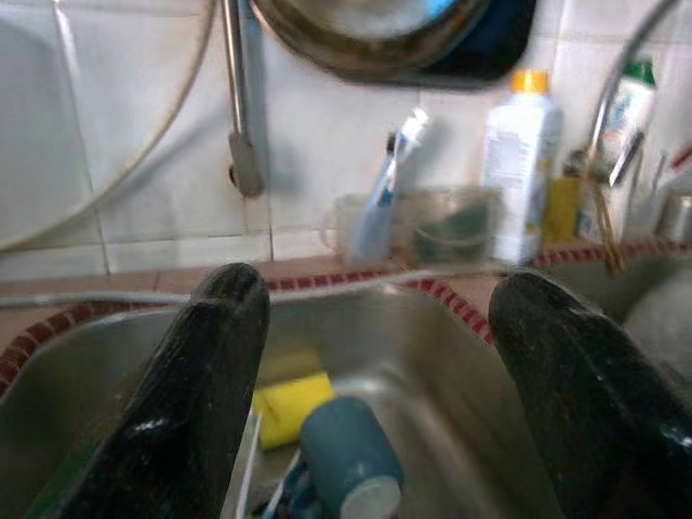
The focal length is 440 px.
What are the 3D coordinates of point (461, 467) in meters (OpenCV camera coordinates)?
(0.112, 0.208, 0.427)

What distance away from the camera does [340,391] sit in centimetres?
53.1

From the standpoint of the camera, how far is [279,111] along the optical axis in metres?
0.496

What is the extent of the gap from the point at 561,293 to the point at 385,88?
48.4 centimetres

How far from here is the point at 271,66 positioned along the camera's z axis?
476 millimetres

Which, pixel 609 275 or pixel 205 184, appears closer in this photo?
pixel 205 184

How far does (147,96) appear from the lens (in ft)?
1.481

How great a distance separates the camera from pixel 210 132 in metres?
0.481

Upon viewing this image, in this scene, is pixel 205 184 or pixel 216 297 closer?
pixel 216 297

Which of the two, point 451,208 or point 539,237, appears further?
point 539,237

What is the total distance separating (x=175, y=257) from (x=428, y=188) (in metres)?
0.335

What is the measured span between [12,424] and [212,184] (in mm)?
291

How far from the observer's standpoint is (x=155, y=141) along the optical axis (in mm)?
437

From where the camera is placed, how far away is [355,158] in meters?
0.543

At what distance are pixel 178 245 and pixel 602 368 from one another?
0.512m

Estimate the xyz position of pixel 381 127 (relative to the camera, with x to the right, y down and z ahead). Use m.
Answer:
(0.041, -0.161, 0.538)

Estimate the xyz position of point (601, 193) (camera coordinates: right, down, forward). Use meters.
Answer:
(0.357, -0.090, 0.607)

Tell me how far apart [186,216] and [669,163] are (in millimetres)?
691

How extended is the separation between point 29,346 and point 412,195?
0.403 m

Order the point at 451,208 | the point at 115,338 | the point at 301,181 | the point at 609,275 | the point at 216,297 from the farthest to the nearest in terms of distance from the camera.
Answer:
the point at 609,275
the point at 301,181
the point at 451,208
the point at 115,338
the point at 216,297

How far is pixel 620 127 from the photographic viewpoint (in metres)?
0.585

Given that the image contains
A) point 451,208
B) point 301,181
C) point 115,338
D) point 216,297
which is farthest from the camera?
point 301,181

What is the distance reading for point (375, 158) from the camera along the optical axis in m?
0.551
